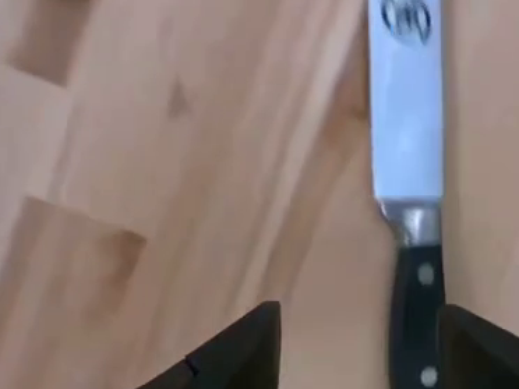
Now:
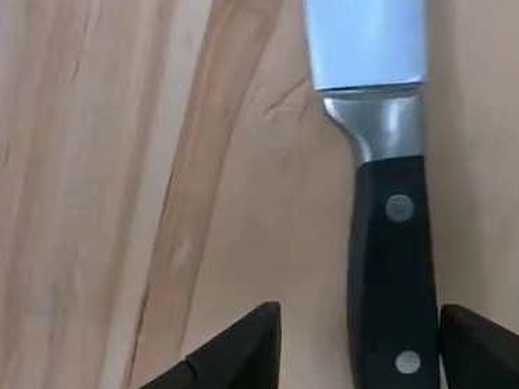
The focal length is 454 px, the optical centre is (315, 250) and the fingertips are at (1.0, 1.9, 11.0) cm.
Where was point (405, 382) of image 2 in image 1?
out of view
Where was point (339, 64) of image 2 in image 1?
[390, 181]
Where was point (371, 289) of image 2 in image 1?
[410, 329]
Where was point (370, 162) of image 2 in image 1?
[407, 247]
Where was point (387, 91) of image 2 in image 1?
[418, 201]
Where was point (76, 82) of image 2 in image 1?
[224, 176]
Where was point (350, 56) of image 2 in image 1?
[397, 177]
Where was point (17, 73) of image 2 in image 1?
[188, 171]
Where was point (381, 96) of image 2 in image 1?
[415, 205]
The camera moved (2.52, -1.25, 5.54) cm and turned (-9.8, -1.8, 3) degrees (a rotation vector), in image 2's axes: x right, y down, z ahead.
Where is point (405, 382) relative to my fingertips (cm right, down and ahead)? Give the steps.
Same point in image 1: out of view, so can't triangulate
Estimated depth ≈ 10.4 cm
Right of the camera = (x − centre x) × depth / focal length = (405 − 315) × 10.4 / 454 = 2.1 cm
Down from the camera = (y − centre y) × depth / focal length = (382 − 250) × 10.4 / 454 = 3.0 cm
From the fingertips = (right, down, depth) − fingertips = (2.1, 3.0, 10.4) − (1.0, 1.9, 11.0) = (1.1, 1.1, -0.6) cm
Is that point where the fingertips would close? yes
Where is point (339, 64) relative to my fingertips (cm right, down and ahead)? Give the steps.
Same point in image 1: (390, 181)
Lens distortion: small
Without the rotation = (390, 181) rotated by (9.8, 1.8, -3) degrees = (402, 93)
Parallax in x = 402 − 339 = 63 px
Pixels from centre = 402 − 315 = 87 px
Depth = (focal length × move right − pixels from centre × move ahead) / parallax = (454 × 2.52 − 87 × 5.54) / 63 = (1144.08 − 481.98) / 63 = 662.1 / 63 = 10.5 cm
Right of the camera = (x − centre x) × depth / focal length = (339 − 315) × 10.5 / 454 = 0.6 cm
Down from the camera = (y − centre y) × depth / focal length = (64 − 250) × 10.5 / 454 = -4.3 cm
From the fingertips = (right, down, depth) − fingertips = (0.6, -4.3, 10.5) − (1.0, 1.9, 11.0) = (-0.4, -6.2, -0.5) cm
Is that point where the fingertips would close? no
